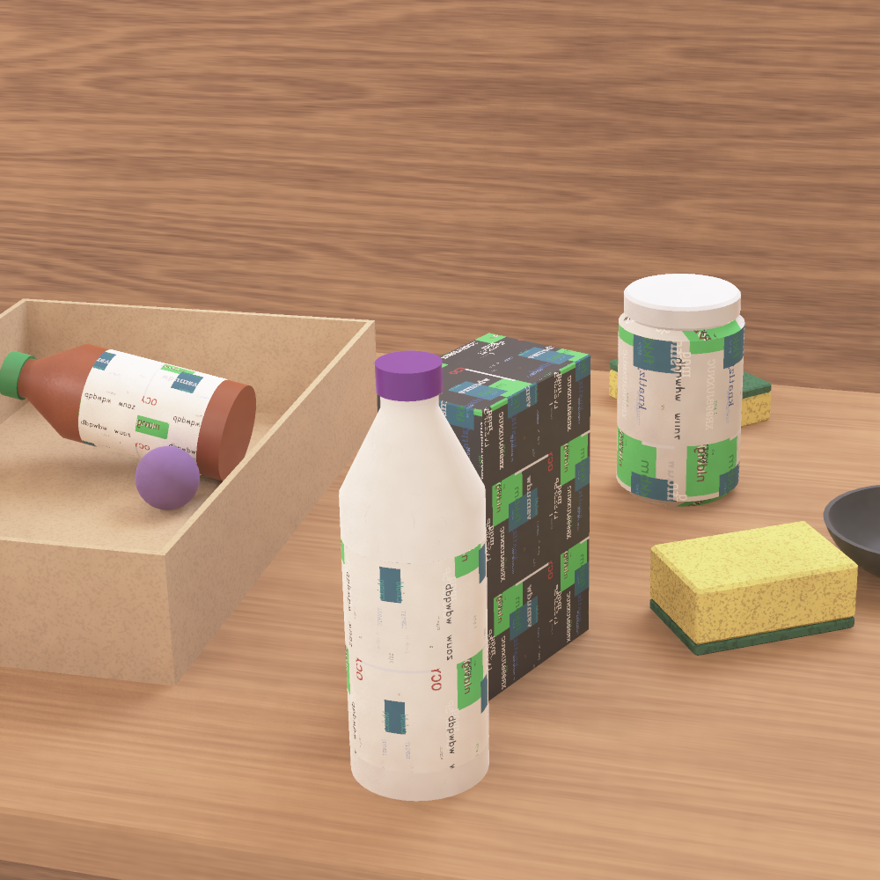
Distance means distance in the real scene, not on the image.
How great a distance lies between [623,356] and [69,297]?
0.697 metres

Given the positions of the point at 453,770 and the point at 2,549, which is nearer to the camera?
the point at 453,770

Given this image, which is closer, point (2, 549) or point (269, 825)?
point (269, 825)

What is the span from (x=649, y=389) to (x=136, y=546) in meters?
0.323

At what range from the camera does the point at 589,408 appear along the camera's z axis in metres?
1.024

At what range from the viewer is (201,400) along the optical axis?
1.237 m

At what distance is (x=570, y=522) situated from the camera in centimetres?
103.3

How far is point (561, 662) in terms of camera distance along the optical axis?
1041 millimetres

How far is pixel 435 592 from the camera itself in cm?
88.0

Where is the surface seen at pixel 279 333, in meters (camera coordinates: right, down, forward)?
(-0.110, -0.073, 1.355)

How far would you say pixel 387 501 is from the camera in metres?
0.868

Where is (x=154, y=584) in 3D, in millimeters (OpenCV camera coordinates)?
(-146, 74, 1006)

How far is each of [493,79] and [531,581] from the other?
652 millimetres

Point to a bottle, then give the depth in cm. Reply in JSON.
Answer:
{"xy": [135, 405], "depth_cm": 124.1}

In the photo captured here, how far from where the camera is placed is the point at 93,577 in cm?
101.4

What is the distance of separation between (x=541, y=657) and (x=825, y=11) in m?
0.651

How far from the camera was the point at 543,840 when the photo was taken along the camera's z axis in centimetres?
88.6

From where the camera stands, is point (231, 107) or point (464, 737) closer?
point (464, 737)

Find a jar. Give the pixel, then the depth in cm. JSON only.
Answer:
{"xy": [679, 389], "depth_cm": 118.9}
